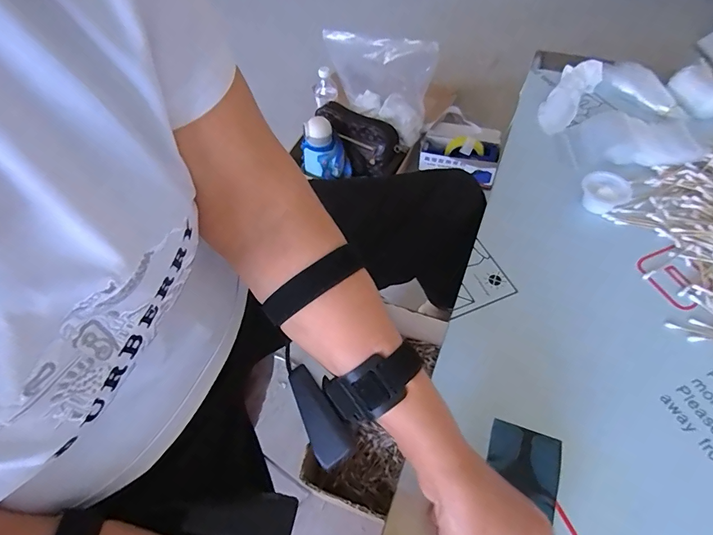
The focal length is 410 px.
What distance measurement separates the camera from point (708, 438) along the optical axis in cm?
35.7

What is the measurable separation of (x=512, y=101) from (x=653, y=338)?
1019mm

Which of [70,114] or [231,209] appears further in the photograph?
[231,209]

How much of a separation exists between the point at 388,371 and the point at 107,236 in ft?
0.597

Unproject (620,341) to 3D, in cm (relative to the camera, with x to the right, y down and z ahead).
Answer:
(27.0, 7.6, 41.6)

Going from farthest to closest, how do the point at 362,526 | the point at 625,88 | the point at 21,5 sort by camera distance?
the point at 362,526 > the point at 625,88 > the point at 21,5

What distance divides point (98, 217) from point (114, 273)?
0.025m

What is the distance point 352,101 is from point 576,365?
91.1cm

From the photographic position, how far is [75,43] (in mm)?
152

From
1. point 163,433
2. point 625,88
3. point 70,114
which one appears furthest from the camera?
point 625,88

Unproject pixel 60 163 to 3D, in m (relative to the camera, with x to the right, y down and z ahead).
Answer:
(-0.114, -0.040, 0.158)

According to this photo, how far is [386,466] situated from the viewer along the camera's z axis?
703mm

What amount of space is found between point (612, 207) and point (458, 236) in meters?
0.189

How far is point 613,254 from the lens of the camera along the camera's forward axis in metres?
0.471

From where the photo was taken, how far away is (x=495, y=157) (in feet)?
3.502

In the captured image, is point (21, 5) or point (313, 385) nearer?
point (21, 5)

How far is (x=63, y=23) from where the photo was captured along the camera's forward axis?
147 millimetres

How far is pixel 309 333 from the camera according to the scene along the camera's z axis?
283mm

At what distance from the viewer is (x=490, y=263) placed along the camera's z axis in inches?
18.51

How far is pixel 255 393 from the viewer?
17.35 inches

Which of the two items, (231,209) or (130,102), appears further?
(231,209)

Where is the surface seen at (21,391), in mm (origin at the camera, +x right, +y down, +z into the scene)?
(-130, 48, 159)

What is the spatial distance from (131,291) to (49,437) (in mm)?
68
